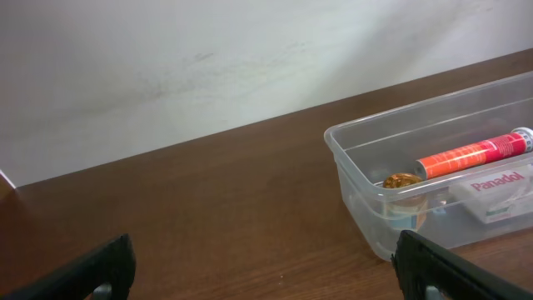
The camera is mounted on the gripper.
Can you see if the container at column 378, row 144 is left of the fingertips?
Nope
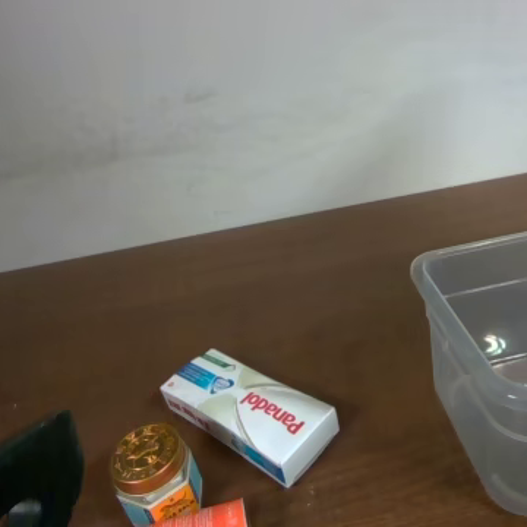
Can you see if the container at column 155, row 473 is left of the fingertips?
Yep
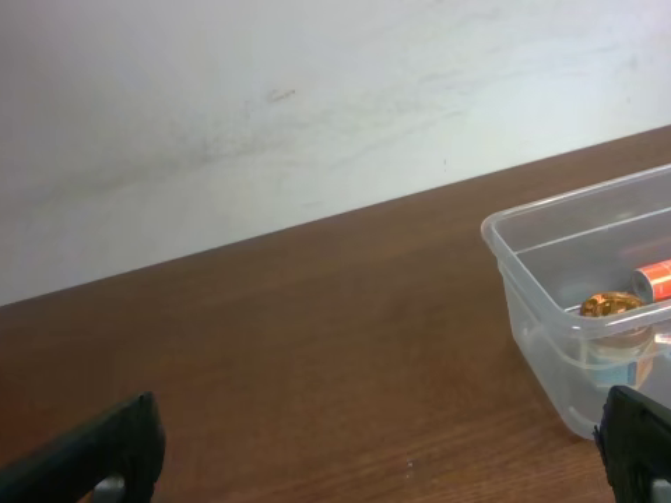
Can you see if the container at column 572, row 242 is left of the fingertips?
Nope
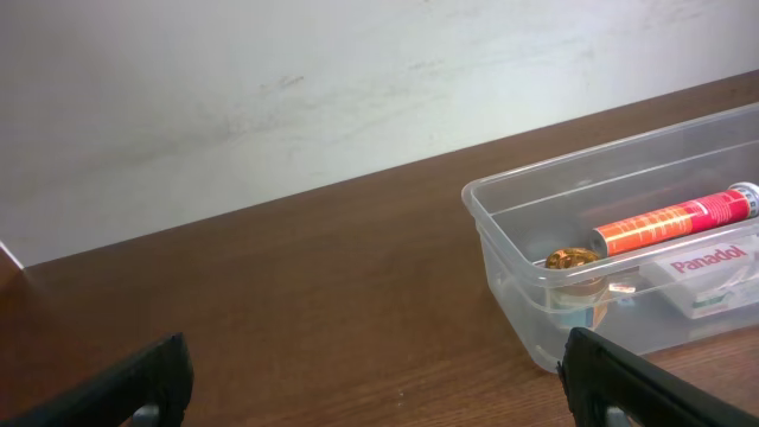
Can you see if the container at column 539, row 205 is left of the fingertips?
Nope
